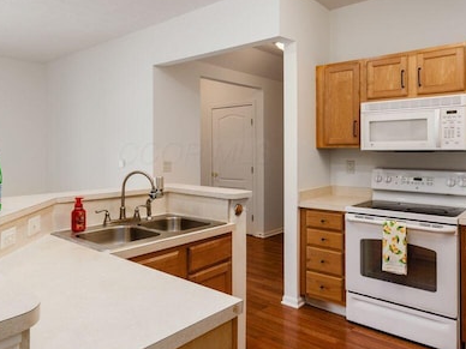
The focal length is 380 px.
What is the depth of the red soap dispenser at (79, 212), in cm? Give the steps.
Edges: (78, 196), (78, 233)
Real span ≈ 20.6 cm
Span in the image = 233 − 196 = 37 px
Distance = focal length × real span / span in the image = 380 × 20.6 / 37 = 211.6 cm
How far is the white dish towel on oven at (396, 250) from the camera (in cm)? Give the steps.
Edges: (394, 220), (394, 274)
Real span ≈ 37.0 cm
Span in the image = 274 − 220 = 54 px
Distance = focal length × real span / span in the image = 380 × 37.0 / 54 = 260.4 cm
